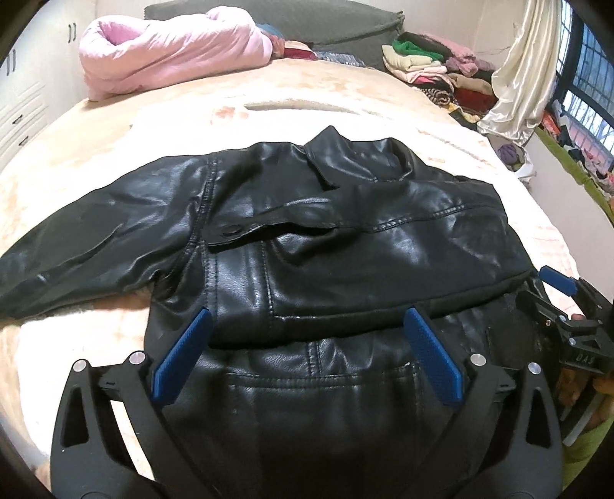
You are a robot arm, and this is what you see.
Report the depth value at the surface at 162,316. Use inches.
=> Somewhere near 5.6 inches.
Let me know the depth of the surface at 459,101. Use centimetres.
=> Around 122.5 centimetres.
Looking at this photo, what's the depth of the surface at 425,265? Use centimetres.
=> About 19.8 centimetres.
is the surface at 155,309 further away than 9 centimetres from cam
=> yes
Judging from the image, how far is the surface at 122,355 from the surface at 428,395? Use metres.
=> I get 0.235 metres.
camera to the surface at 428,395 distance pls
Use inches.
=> Approximately 5.2 inches.
